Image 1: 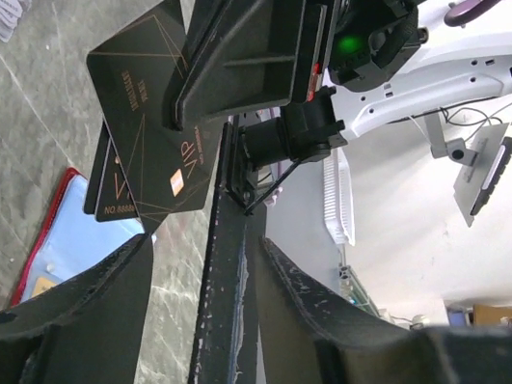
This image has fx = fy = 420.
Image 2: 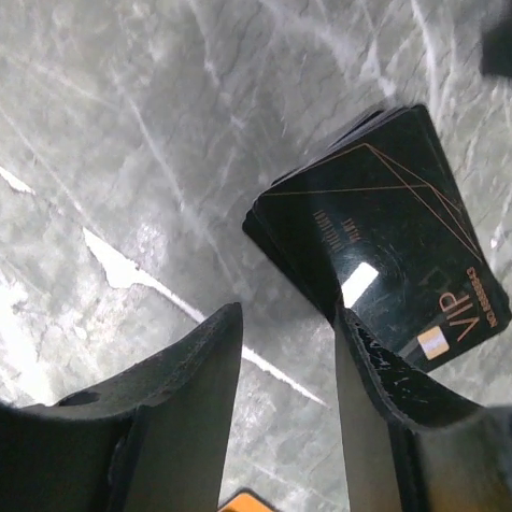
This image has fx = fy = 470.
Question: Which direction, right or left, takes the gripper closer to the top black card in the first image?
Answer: left

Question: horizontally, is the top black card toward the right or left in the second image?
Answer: right

